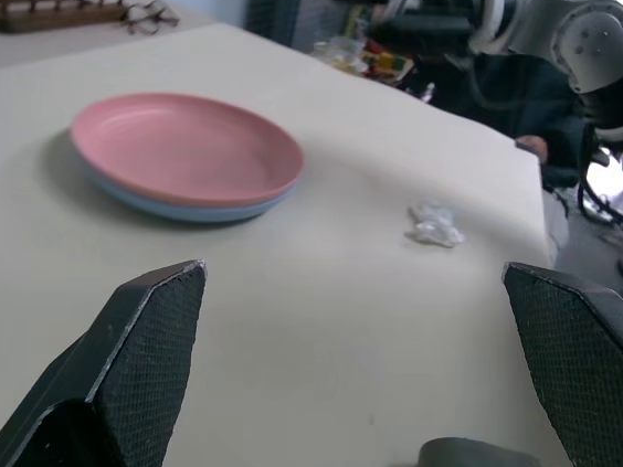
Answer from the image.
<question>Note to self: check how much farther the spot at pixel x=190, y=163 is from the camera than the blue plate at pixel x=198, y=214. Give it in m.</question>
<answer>0.070 m</answer>
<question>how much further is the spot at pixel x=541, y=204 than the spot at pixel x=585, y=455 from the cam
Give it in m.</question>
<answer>0.451 m</answer>
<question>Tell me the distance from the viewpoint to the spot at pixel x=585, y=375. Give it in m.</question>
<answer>0.071 m</answer>
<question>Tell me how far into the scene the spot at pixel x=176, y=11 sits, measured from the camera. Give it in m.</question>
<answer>0.777 m</answer>
